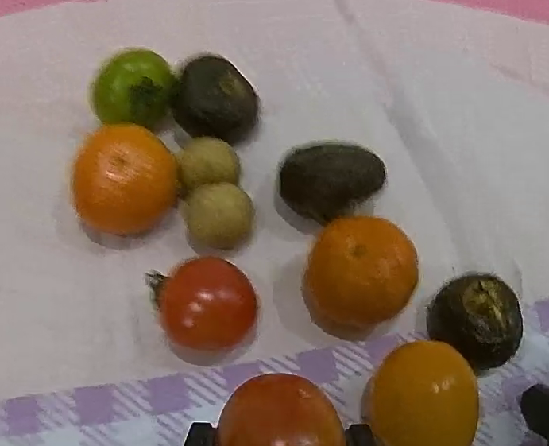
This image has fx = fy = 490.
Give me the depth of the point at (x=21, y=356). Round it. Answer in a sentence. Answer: The scene depth at the point at (x=21, y=356) is 15 cm.
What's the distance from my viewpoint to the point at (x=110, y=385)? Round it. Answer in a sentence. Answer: The point at (x=110, y=385) sits 15 cm from the camera.
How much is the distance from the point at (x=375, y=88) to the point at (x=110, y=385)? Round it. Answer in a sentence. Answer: The distance separating the point at (x=375, y=88) and the point at (x=110, y=385) is roughly 19 cm.
